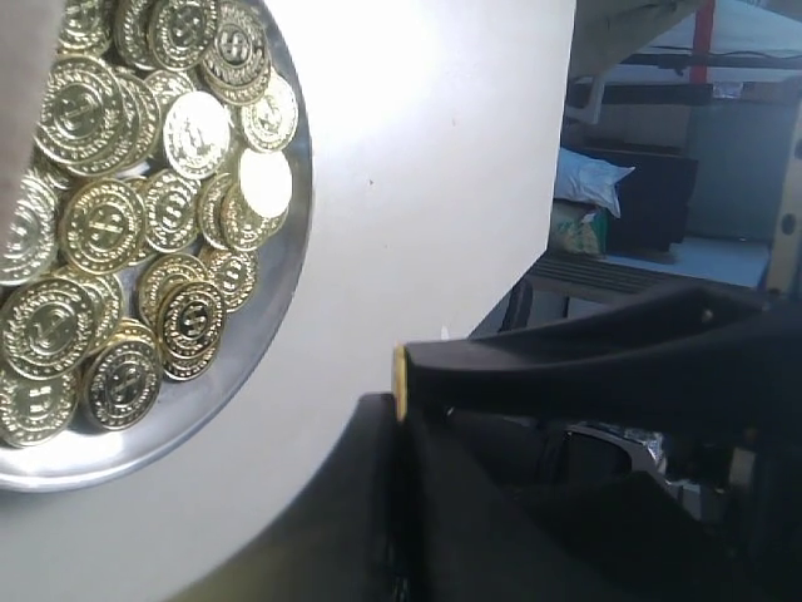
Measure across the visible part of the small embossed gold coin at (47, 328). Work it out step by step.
Physical size ≈ 3.3 cm
Opposite edges: (32, 282), (62, 372)
Size in the image = √((62 - 32)² + (372 - 282)²) = 95 px
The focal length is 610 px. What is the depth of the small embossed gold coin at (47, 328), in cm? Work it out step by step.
Depth = focal length × physical size / size in the image = 610 × 3.3 / 95 = 21.2 cm
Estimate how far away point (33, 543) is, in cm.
22.3
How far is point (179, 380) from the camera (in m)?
0.265
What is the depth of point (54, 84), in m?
0.187
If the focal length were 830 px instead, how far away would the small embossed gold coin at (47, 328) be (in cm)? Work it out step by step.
Depth = focal length × physical size / size in the image = 830 × 3.3 / 95 = 28.8 cm
